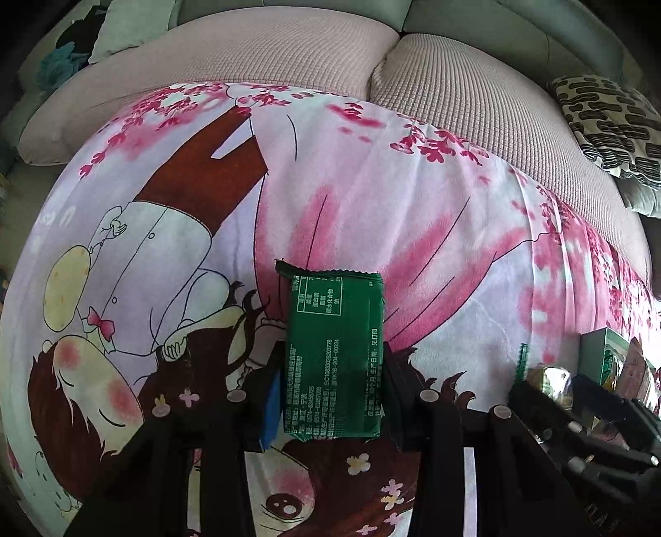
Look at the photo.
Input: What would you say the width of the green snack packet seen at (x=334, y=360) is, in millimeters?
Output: Just about 39 millimeters.
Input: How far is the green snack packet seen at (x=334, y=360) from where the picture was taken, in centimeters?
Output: Its depth is about 9.7 centimeters.
